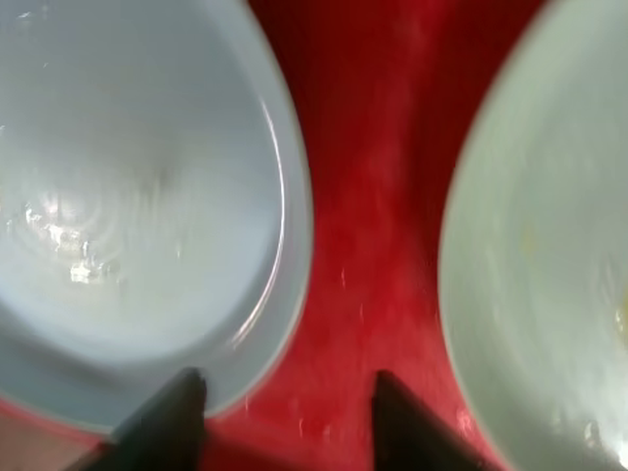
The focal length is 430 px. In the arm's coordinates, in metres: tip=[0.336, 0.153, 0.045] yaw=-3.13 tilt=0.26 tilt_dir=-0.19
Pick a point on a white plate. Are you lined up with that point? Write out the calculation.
White plate: pixel (585, 403)
Going straight down, the gripper lands at: (322, 288)
Offset right in the image ≈ 0.079 m
Offset up in the image ≈ -0.022 m
Image right, in the arm's axes = (cos(yaw), sin(yaw)) = (cos(-3.13), sin(-3.13)) = (-1.000, -0.012)
Image up, in the arm's axes = (-sin(yaw), cos(yaw)) = (0.012, -1.000)
Move = offset right * image right + offset up * image up = 0.079 * (-1.000, -0.012) + (-0.022) * (0.012, -1.000) = (-0.079, 0.021) m
New position = tip + move = (0.336, 0.153) + (-0.079, 0.021) = (0.257, 0.174) m
Distance to move = sqrt((-0.079)^2 + 0.021^2) = 0.082 m
Lined up (within 0.02 m)? 0.082 >= 0.02, so no
